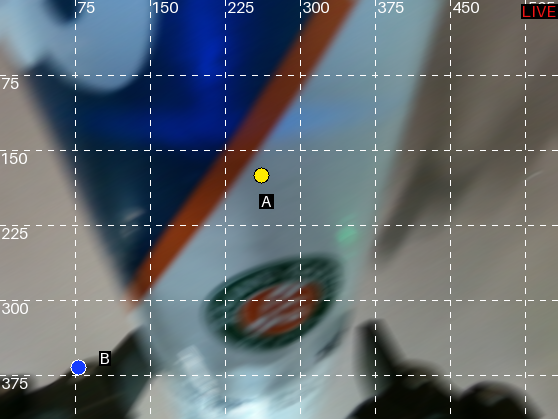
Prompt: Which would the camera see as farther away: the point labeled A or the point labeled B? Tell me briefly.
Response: I'd go with the point labeled B.

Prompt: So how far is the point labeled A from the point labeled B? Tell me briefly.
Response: Around 10.3 centimetres.

